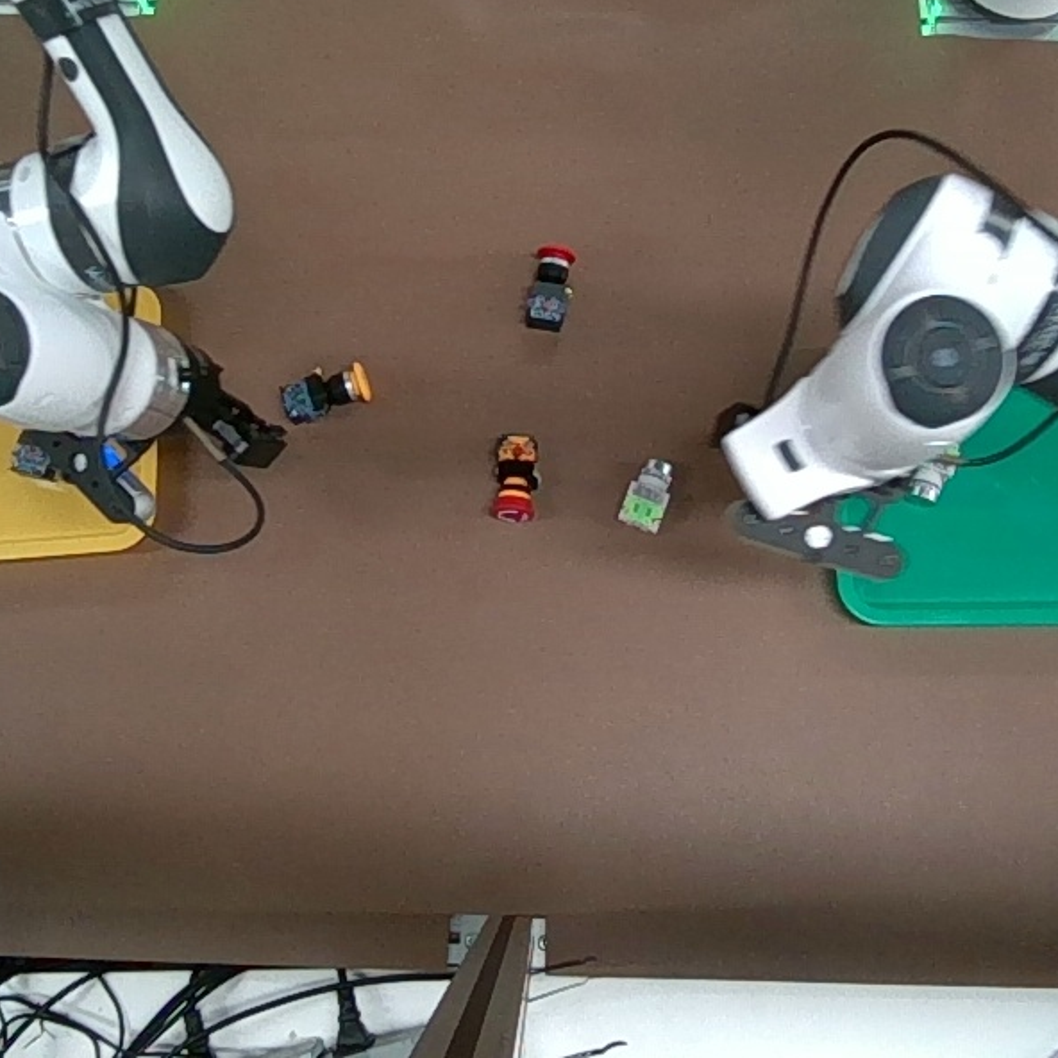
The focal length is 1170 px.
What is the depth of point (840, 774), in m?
1.003
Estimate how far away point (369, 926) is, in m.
0.965
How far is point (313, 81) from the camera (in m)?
1.226
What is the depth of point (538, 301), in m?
1.129
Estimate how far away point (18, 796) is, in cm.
99.6
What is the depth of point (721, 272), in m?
1.155
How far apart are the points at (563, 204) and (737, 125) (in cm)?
20.2
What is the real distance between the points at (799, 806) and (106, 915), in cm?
58.8
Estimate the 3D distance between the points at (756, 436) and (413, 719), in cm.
44.0
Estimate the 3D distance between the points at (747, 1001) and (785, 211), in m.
0.725
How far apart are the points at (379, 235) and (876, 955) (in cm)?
78.9
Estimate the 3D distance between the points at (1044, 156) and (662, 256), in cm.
41.2
